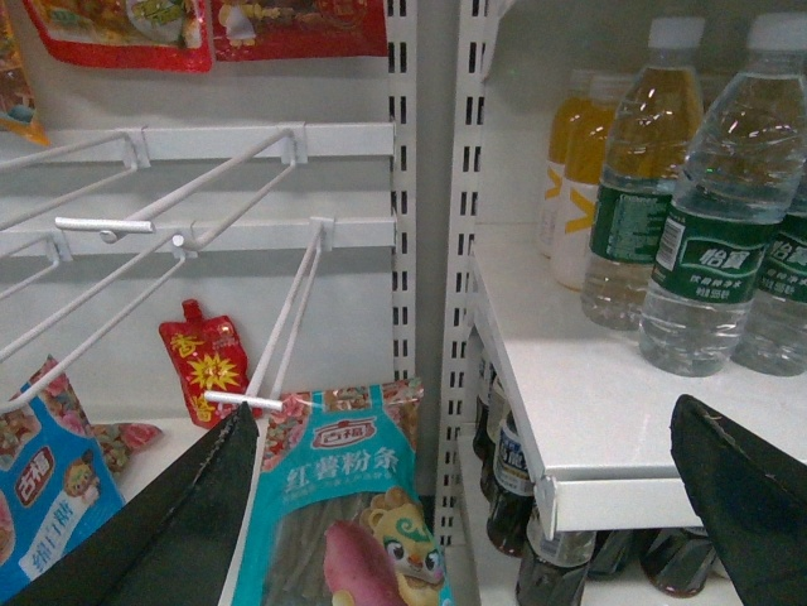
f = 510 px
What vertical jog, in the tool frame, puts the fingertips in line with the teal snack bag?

down: 341 millimetres

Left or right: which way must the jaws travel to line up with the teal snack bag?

left

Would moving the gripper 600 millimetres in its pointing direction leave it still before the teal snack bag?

no

